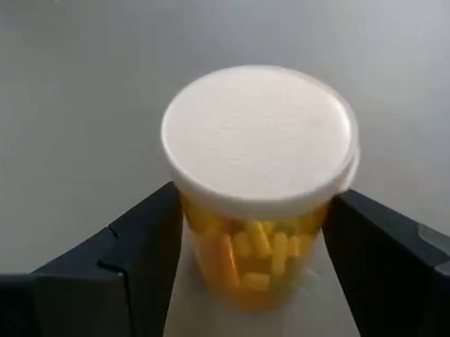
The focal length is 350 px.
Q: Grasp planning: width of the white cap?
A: about 4.1 centimetres
